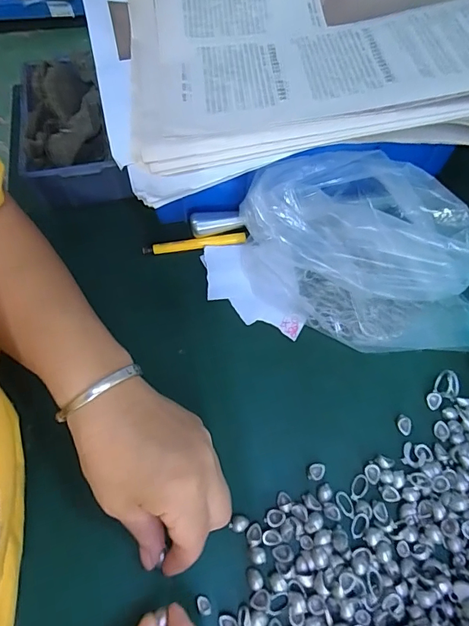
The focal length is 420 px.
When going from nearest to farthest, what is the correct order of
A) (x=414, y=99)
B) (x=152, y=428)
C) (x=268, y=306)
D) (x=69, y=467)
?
(x=152, y=428)
(x=414, y=99)
(x=69, y=467)
(x=268, y=306)

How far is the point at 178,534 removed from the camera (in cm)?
23.8

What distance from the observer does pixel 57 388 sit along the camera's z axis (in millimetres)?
247

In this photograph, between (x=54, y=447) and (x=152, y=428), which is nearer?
(x=152, y=428)

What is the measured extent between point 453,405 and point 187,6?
15.06 inches

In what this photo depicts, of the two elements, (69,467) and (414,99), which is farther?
(69,467)

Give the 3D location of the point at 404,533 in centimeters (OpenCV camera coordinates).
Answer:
(11.2, 14.4, 28.6)

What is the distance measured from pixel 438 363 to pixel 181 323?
20.7cm

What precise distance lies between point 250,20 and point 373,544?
39.7 centimetres

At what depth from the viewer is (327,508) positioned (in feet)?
0.949

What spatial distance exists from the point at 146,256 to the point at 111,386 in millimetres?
150

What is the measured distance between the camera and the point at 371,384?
329 millimetres

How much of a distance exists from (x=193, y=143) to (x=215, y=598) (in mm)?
290

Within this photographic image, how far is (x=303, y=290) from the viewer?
347 millimetres

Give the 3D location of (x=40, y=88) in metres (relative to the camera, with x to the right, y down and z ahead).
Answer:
(-0.180, -0.210, 0.380)

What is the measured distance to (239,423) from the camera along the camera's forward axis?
317 millimetres

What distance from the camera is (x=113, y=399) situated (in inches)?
9.62

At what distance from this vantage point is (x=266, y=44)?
1.068 feet

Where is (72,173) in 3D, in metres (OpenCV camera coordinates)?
(-0.132, -0.115, 0.339)

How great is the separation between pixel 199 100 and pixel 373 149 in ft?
0.458

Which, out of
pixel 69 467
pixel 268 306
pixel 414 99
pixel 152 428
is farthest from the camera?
pixel 268 306

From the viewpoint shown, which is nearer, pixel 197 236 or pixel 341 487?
pixel 341 487

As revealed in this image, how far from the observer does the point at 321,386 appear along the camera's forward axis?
32.9 cm
